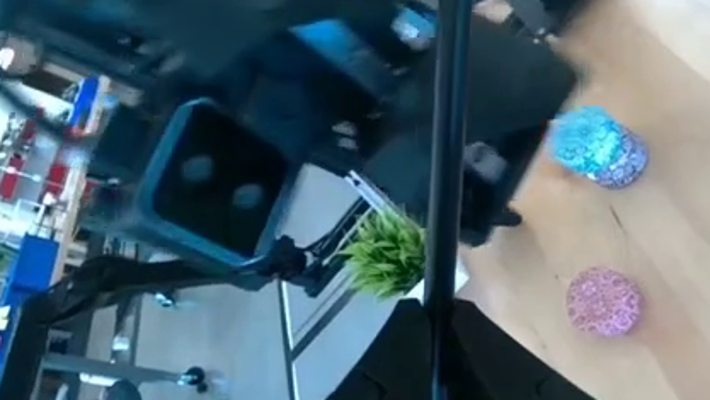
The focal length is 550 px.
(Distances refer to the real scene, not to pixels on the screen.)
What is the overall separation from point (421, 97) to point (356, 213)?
0.772 metres

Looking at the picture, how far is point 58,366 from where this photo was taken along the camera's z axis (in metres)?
3.294

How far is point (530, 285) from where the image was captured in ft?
1.994

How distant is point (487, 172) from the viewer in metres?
0.203

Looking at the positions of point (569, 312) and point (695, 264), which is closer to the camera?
point (695, 264)

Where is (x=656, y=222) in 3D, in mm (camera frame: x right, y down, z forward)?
(286, 21, 506)

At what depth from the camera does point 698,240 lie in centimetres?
46.8

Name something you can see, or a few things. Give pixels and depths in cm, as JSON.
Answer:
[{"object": "thin black stem", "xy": [450, 82], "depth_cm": 9.4}]

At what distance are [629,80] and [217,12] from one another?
57.1cm

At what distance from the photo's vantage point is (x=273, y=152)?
7.18 inches

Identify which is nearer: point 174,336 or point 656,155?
point 656,155

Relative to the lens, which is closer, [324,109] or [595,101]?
[324,109]

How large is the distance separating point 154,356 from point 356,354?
2608 millimetres

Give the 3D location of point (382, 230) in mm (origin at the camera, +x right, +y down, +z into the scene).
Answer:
(33, 37, 653)

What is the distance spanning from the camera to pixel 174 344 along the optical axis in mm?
4315

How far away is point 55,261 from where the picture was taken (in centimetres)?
353.2

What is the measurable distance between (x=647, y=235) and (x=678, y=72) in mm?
172

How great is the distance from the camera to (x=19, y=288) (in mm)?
3321
